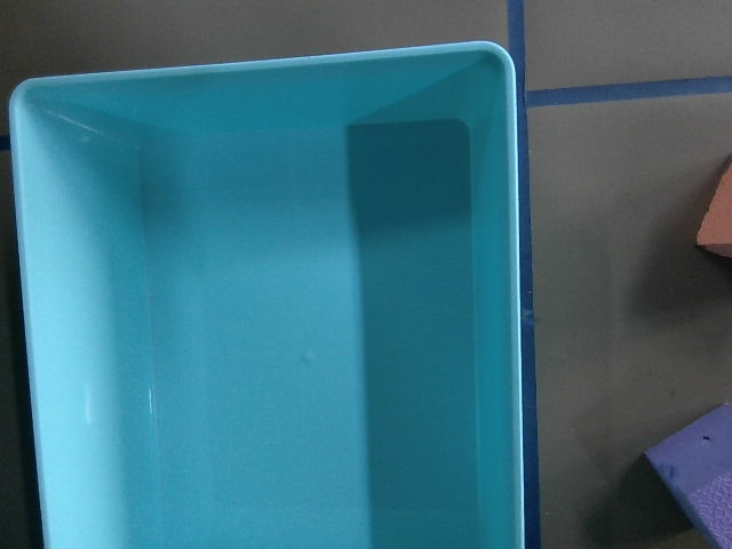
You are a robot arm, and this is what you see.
teal box in view: 1.
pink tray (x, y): Not visible.
